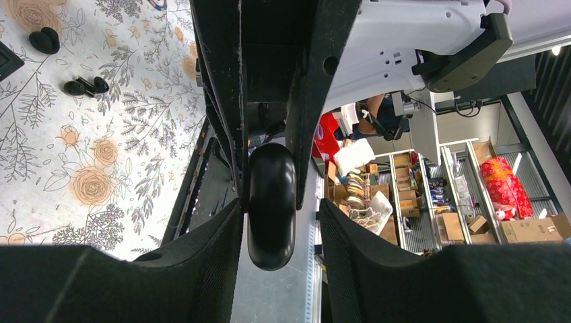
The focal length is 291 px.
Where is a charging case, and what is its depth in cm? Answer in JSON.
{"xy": [271, 222], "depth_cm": 13.9}
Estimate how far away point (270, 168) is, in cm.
13.9
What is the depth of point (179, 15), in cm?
47.6
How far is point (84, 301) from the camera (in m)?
0.03
